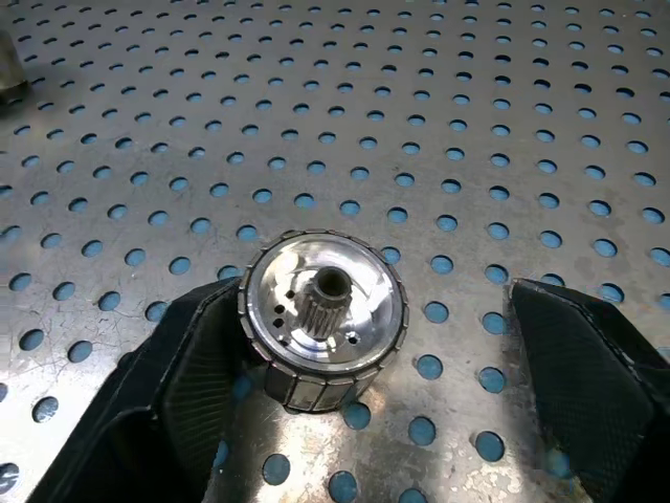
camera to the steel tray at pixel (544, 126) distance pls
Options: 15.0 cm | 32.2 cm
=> 15.0 cm
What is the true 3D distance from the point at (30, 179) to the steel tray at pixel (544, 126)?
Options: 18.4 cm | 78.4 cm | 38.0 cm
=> 18.4 cm
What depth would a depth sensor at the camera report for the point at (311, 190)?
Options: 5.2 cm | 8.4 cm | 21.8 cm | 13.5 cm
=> 13.5 cm
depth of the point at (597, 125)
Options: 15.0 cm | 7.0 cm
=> 15.0 cm
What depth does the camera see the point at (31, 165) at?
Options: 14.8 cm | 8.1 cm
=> 14.8 cm
